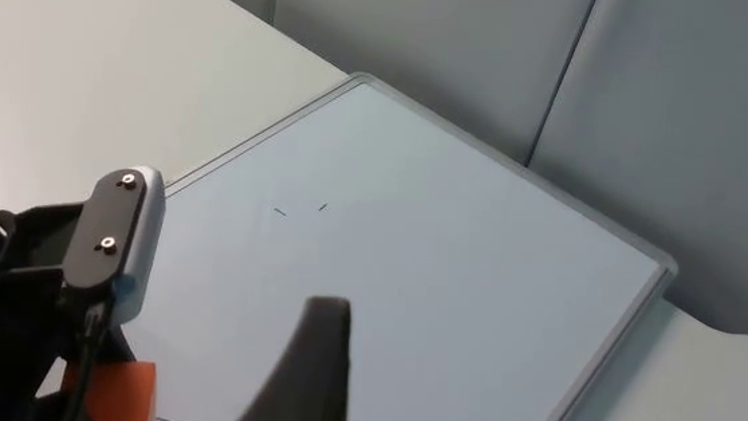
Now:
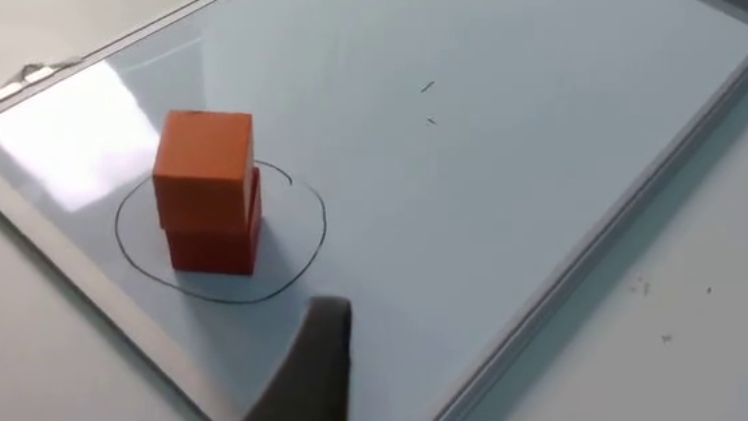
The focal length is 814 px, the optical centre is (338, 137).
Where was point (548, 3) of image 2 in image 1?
[460, 224]
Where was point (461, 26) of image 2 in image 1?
[377, 249]
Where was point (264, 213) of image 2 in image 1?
out of view
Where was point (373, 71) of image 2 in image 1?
[289, 303]
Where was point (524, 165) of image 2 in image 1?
[432, 417]
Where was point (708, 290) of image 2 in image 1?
out of view
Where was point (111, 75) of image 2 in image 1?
hidden
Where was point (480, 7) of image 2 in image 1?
[396, 228]
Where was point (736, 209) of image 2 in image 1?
out of view
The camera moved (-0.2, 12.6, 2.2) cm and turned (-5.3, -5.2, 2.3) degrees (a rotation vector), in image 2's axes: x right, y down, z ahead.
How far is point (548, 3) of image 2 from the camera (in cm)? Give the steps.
Match in image 1: (460, 224)
Lens distortion: small
Corrected for the turn = (460, 224) rotated by (5.3, 5.2, -2.3) degrees = (538, 143)
Shift in y = 143 - 3 = 140 px
Pixels from centre = 143 - 137 = 6 px
Depth = (focal length * move down - pixels from centre * move ahead) / shift = (814 * 12.6 - 6 * 2.2) / 140 = (10256.4 - 13.2) / 140 = 10243.2 / 140 = 73.2 cm
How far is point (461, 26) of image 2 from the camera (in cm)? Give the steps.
Match in image 1: (377, 249)
Lens distortion: small
Corrected for the turn = (377, 249) rotated by (5.3, 5.2, -2.3) degrees = (454, 170)
Shift in y = 170 - 26 = 144 px
Pixels from centre = 170 - 137 = 33 px
Depth = (focal length * move down - pixels from centre * move ahead) / shift = (814 * 12.6 - 33 * 2.2) / 144 = (10256.4 - 72.6) / 144 = 10183.8 / 144 = 70.7 cm
